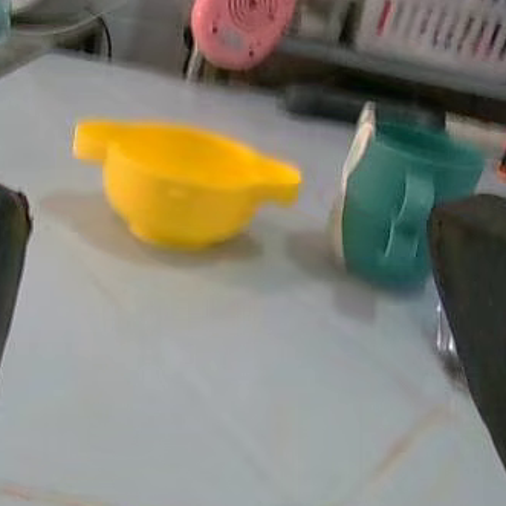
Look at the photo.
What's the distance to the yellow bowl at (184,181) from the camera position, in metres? 0.341 metres
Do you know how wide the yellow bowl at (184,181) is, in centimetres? 11.6 centimetres
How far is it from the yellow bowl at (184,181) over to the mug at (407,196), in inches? 4.8 inches
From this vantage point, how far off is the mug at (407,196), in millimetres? 340 millimetres
